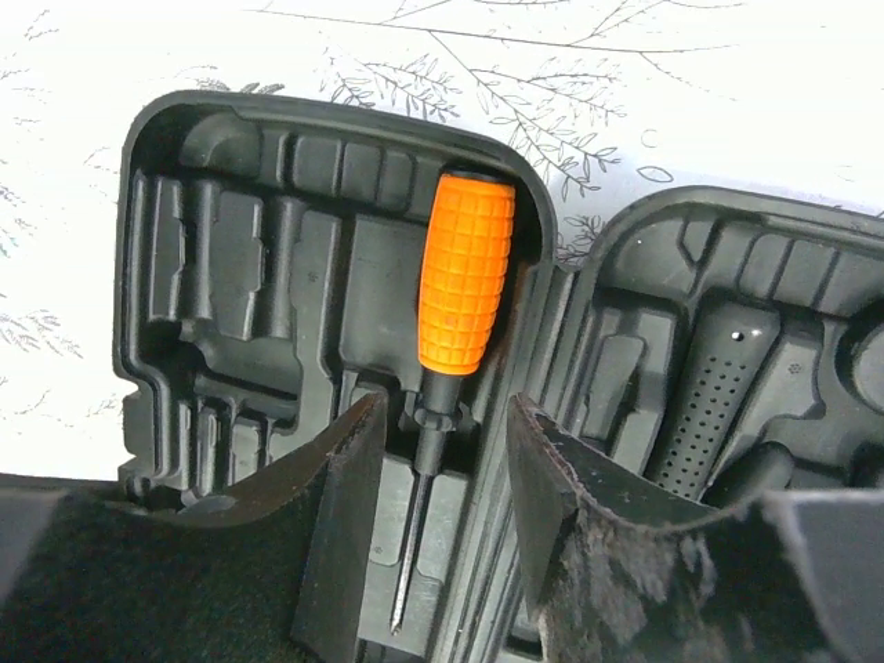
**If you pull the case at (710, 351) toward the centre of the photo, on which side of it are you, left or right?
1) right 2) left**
2) left

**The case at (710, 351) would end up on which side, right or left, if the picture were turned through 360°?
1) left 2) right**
2) right

